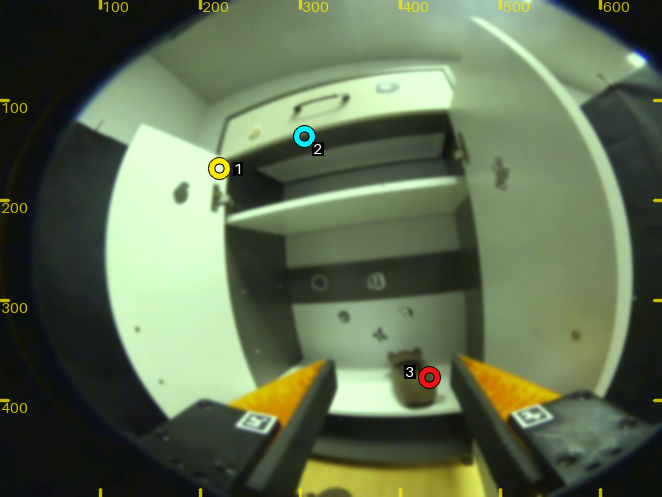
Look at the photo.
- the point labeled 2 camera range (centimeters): 40.7
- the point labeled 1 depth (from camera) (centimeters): 44.1
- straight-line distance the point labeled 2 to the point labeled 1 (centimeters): 19.3
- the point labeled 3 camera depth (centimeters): 35.6
